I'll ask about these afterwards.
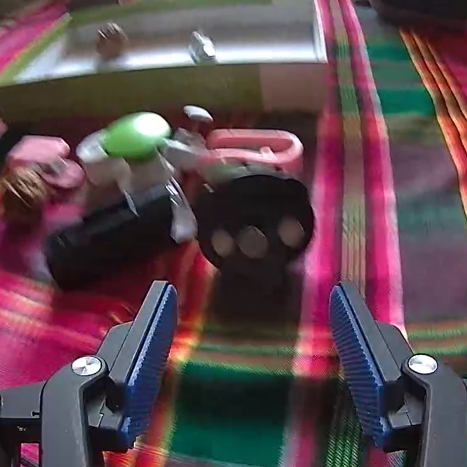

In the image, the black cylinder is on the left.
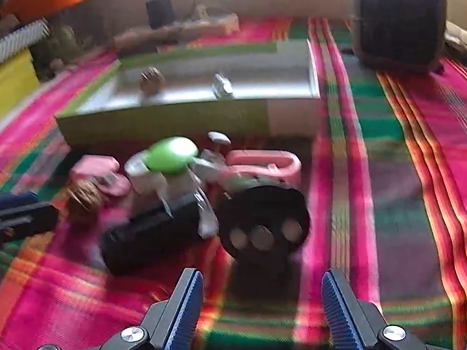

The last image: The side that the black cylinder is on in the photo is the left.
